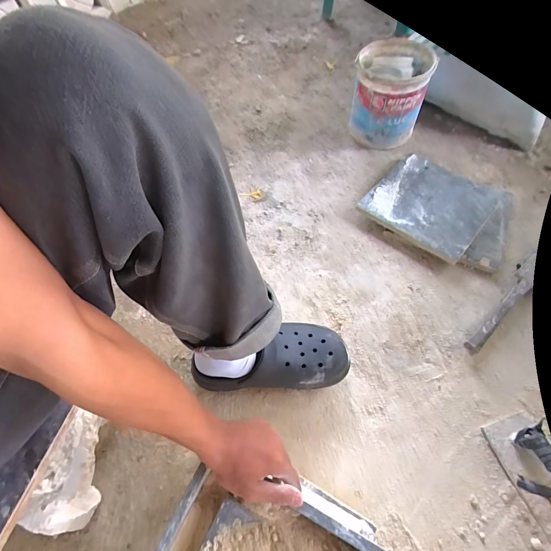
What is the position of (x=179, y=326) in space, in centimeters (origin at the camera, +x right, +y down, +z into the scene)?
(-10.1, 5.3, 33.4)

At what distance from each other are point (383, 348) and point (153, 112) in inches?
22.25

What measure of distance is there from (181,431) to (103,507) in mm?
353

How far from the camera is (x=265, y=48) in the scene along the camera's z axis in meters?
1.250

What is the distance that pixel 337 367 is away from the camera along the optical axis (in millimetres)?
522

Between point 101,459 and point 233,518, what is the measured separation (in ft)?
0.996

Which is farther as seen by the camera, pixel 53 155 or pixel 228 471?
pixel 228 471

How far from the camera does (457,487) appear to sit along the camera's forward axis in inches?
19.72

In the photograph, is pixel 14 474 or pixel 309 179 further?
pixel 309 179

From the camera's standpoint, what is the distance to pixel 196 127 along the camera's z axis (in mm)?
200

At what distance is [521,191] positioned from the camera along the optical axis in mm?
811

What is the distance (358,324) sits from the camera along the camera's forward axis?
62.8 cm

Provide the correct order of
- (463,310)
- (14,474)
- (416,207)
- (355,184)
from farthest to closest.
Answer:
(355,184), (416,207), (463,310), (14,474)

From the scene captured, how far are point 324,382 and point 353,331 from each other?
13.2cm

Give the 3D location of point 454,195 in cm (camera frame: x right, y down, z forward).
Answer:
(43.3, -19.4, 76.3)

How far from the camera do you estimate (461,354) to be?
0.603 metres

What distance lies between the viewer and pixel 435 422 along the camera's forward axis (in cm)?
54.8

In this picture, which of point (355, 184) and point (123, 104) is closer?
point (123, 104)

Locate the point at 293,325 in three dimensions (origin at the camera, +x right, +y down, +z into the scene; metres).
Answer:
(0.032, 0.090, 0.571)

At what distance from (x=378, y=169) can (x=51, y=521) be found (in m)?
0.956

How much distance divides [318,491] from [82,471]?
1.206ft

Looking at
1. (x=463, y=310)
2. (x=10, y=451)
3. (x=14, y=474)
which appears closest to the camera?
(x=10, y=451)

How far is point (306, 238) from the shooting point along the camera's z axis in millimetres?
750
